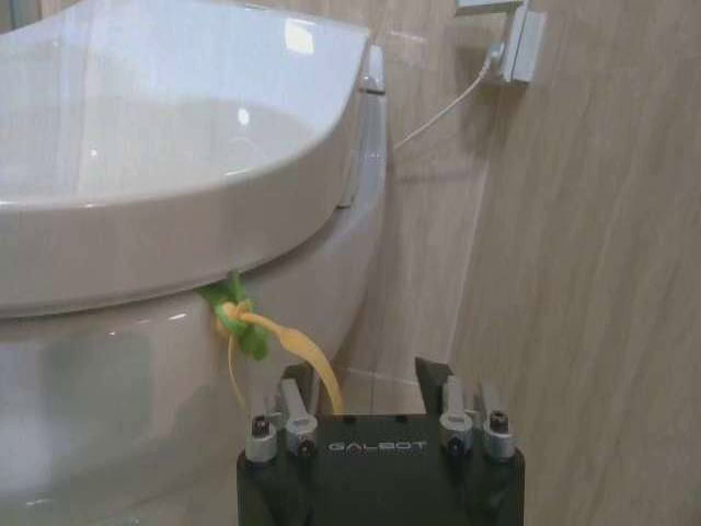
**In this image, is the spot at <612, 159> over 60 centimeters away from the camera? (Y/N)**
N

**Straight-line distance, the spot at <123, 213> to the toilet bowl located at <133, 416> (centimetres)?**
around 8.4 centimeters

**Between the spot at <394, 445> and the spot at <612, 159>, how far is it (centimetres)?**
around 40.6 centimeters

**what is distance of the toilet bowl located at <133, 416> to the camera
In centimetres, please.**
around 18.7 centimeters

